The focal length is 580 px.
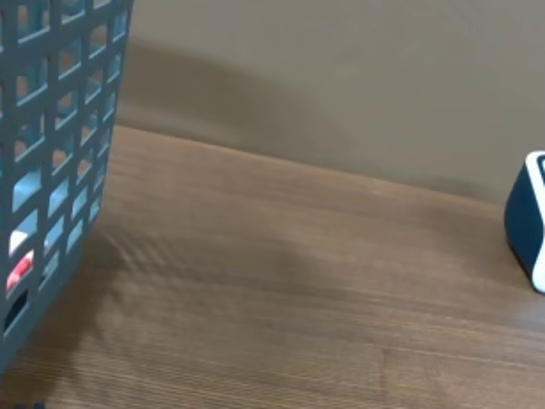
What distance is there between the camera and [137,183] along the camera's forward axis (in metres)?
0.515

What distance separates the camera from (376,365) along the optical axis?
1.188ft

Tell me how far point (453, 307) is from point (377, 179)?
0.715ft

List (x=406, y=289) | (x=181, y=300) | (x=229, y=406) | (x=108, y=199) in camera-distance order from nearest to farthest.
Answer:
(x=229, y=406) → (x=181, y=300) → (x=406, y=289) → (x=108, y=199)

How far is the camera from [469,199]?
24.71 inches

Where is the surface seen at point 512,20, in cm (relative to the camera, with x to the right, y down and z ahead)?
(23.4, -17.9, 55.2)

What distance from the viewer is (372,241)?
502 millimetres

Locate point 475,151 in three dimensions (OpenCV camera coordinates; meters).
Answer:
(0.221, -0.058, 0.615)

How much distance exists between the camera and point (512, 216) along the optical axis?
1.777ft

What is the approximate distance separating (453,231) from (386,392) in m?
0.251

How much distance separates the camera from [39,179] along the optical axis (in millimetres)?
272

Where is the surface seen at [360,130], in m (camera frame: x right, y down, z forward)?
(0.095, -0.079, 0.616)

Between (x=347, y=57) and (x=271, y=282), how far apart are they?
0.888 feet

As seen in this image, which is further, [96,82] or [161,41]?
[161,41]

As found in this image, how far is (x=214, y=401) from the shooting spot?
31.4 centimetres

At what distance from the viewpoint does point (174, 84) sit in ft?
1.994

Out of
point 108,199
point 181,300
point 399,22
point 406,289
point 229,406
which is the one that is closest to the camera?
point 229,406

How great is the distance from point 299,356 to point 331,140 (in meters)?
0.316

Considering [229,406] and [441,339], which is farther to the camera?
[441,339]

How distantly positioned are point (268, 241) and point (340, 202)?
0.116 m

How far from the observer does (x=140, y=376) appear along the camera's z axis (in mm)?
321

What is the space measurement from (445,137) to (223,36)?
0.252m

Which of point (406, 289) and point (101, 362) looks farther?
point (406, 289)
